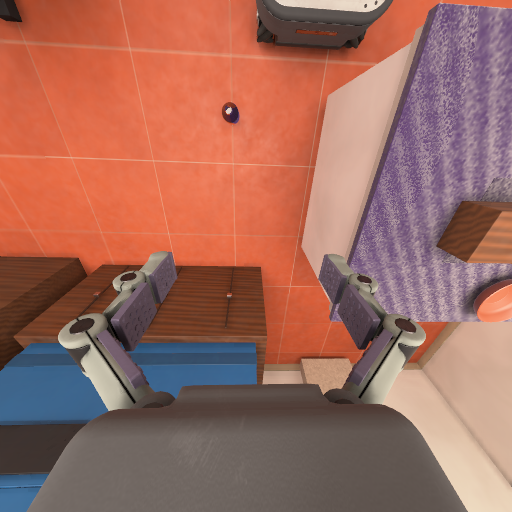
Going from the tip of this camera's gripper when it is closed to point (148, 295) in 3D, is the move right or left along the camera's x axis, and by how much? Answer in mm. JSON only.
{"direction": "left", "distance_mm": 53}

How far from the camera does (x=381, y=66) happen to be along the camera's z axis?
47.6 cm

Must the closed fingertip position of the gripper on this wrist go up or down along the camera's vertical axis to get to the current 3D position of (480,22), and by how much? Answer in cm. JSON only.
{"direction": "up", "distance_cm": 40.6}

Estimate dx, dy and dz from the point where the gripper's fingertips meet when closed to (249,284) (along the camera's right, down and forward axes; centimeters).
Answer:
(-3.4, 16.3, 99.1)

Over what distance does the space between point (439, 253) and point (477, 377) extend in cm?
172.9

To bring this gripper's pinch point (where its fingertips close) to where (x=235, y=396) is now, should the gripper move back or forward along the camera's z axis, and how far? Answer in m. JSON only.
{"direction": "back", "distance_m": 0.091}

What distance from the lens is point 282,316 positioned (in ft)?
5.100

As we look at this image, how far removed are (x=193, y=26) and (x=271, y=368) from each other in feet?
7.574

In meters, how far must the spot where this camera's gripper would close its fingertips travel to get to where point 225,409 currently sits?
0.100

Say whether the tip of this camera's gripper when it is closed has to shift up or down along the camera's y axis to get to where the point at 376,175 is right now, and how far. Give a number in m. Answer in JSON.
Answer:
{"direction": "up", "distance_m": 0.201}

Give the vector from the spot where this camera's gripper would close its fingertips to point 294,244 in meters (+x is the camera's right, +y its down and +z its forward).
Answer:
(0.253, -0.081, 1.084)

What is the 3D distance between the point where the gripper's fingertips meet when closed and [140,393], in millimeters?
93

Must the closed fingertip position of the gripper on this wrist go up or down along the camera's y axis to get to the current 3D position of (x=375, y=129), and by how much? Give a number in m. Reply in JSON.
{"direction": "up", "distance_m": 0.336}

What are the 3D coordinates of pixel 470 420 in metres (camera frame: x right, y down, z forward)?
(1.682, 1.290, 1.490)

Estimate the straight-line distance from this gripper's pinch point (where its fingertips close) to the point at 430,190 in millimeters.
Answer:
566

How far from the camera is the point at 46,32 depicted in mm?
731

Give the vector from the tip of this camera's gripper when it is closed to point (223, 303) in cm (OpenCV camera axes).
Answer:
(-16.4, 24.0, 84.8)

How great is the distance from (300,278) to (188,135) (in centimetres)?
107.9

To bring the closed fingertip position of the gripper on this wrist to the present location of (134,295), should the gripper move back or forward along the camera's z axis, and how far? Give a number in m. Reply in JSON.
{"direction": "back", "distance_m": 0.047}

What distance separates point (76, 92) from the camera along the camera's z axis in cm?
82.1
